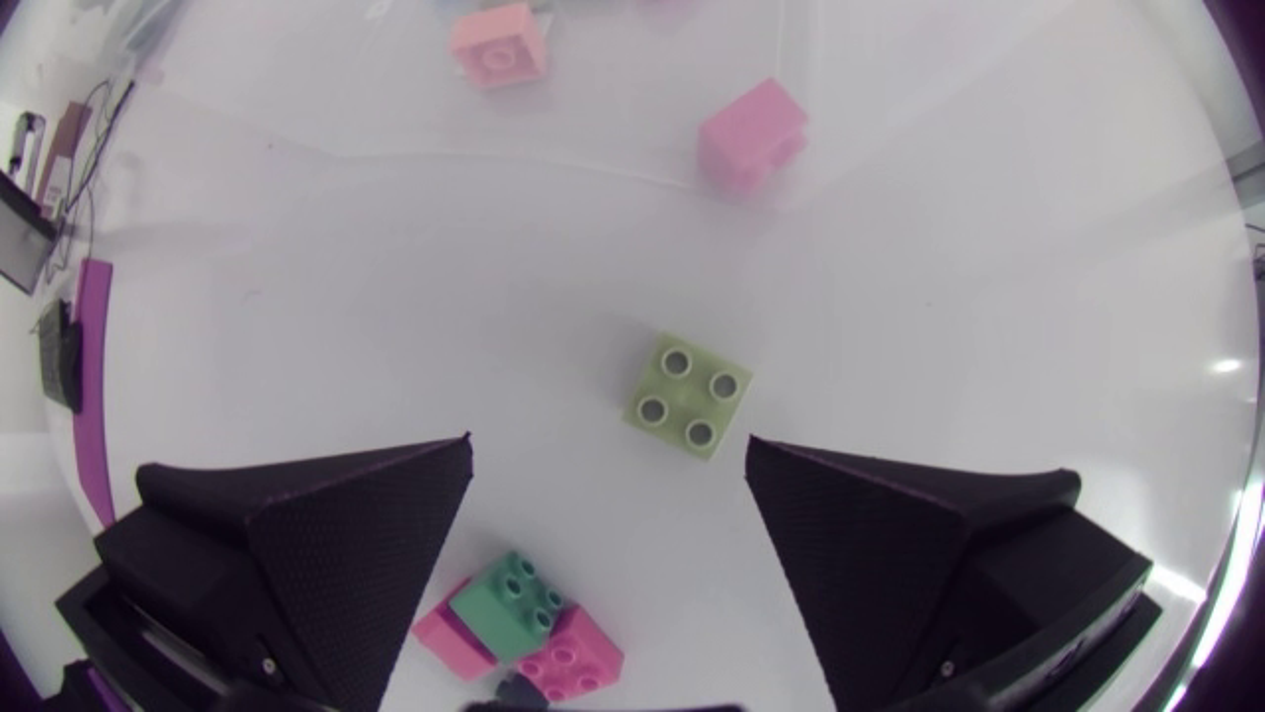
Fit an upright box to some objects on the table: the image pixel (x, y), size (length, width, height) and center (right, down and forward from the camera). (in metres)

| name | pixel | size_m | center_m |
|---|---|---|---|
| light pink toy block | [758, 135] | [0.034, 0.023, 0.034] | [0.040, -0.067, 0.136] |
| light pink toy block | [578, 659] | [0.033, 0.033, 0.022] | [-0.024, 0.117, 0.146] |

